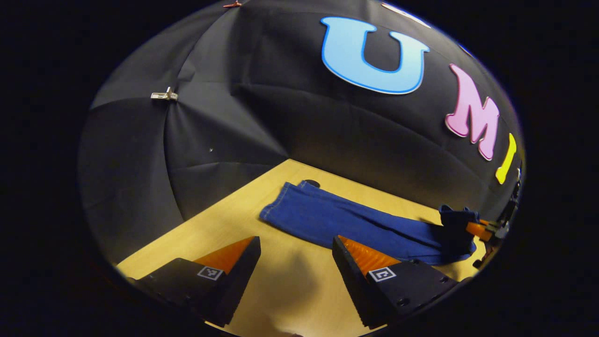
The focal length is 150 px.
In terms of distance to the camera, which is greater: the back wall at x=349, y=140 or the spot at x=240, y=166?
I think the spot at x=240, y=166.
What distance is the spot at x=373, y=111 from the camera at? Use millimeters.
Maybe 339 millimeters.
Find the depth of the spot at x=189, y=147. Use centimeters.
It's about 46.1 centimeters away.
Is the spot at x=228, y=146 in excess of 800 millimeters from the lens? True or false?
False
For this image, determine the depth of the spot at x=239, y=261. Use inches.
Maybe 3.5 inches.
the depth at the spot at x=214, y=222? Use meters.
That's 0.225 meters.
